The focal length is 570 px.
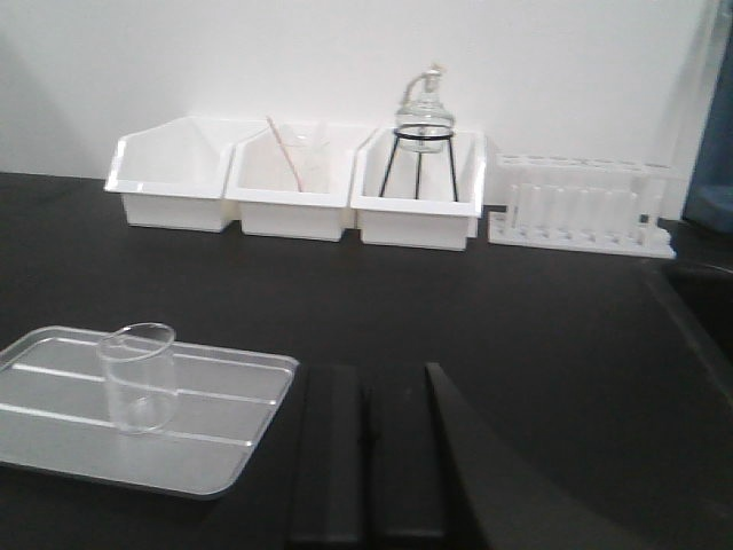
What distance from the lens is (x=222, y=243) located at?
70.6 cm

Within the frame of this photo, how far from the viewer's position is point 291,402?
0.336ft

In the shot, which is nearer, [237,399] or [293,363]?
[237,399]

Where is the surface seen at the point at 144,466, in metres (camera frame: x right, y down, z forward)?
(-0.133, 0.127, 0.346)

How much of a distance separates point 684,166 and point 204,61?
0.712 m

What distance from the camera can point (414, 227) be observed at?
0.686 meters

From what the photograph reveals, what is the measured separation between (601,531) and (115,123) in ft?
3.296

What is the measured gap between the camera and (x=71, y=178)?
0.978 m

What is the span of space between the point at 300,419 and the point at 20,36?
1048 millimetres

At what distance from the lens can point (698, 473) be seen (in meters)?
0.358

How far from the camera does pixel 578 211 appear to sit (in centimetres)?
72.0

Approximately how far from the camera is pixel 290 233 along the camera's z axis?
72.0cm

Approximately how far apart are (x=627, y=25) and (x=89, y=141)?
834 mm

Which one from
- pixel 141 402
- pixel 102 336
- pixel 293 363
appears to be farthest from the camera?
pixel 102 336

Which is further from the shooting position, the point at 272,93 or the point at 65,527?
the point at 272,93

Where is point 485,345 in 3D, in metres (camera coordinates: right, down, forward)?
(0.103, 0.077, 0.493)

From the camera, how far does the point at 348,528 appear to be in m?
0.073

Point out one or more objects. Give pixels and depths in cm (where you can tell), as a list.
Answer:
- small clear beaker [139, 376]
- black bench [481, 309]: 55.6 cm
- silver tray [217, 435]: 37.1 cm
